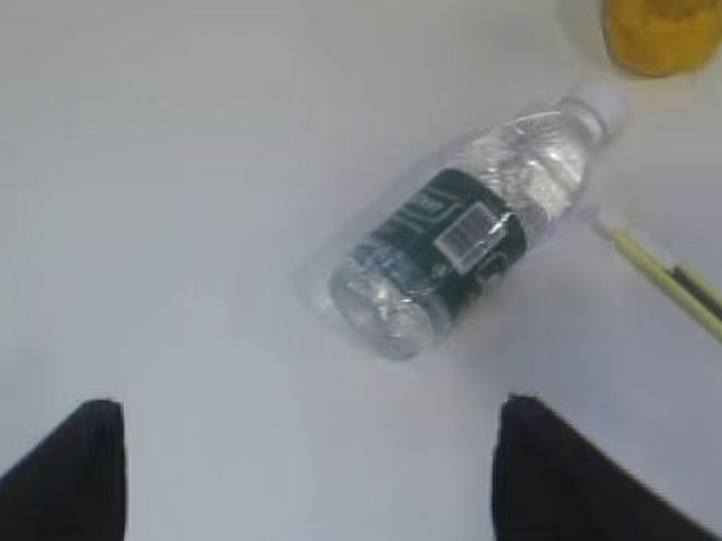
**Question:** If a waterline drawn on the image rose steadily from its bottom edge, which of the cap @ (x=600, y=104) or the bottle @ (x=414, y=275) would it reach last?
**Answer:** The cap

**Question:** Reading the photo right to left like a line of Arabic text, do you come to the cap @ (x=600, y=104) after or before the photo's centre?
**Answer:** Before

**Question:** If the bottle @ (x=414, y=275) is tapped gently on its left side as the camera sees it, so it shifts a bit, are the cap @ (x=600, y=104) and the bottle @ (x=414, y=275) closer together or further apart afterwards?
**Answer:** Closer together

